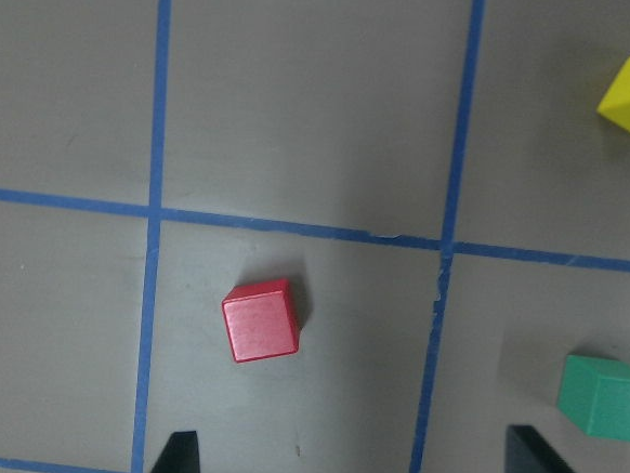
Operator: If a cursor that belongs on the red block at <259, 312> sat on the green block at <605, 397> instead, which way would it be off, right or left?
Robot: Right.
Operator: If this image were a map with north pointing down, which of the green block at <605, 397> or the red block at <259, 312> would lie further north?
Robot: The green block.
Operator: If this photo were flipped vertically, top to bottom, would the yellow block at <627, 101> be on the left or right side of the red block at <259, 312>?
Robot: Right.
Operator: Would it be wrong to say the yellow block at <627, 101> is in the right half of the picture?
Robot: No.
